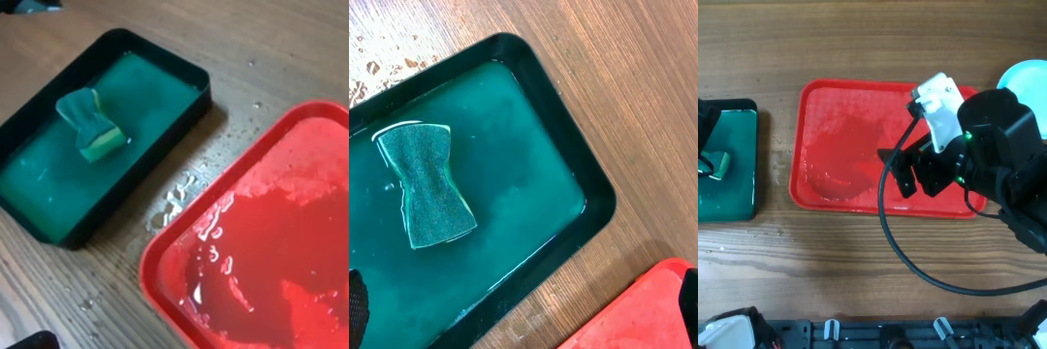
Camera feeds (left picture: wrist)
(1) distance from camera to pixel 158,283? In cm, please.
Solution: Roughly 46 centimeters from the viewpoint.
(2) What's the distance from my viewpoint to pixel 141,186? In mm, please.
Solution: About 527 millimeters from the camera.
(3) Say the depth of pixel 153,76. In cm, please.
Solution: 61 centimeters, roughly.
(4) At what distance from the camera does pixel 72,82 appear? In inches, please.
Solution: About 24 inches from the camera.
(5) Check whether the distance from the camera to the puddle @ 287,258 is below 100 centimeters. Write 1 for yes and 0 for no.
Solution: 1
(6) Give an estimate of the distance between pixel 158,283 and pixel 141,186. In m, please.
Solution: About 0.12 meters.
